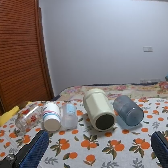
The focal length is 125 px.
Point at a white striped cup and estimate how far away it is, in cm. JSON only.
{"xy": [51, 116], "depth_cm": 35.1}
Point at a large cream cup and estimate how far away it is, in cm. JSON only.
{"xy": [100, 111], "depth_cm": 32.6}
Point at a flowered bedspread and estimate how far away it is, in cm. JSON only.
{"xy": [123, 88], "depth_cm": 145.0}
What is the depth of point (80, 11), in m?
1.88
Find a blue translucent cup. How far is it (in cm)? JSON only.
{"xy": [128, 110], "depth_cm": 34.3}
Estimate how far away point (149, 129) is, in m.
0.33
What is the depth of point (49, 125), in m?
0.35
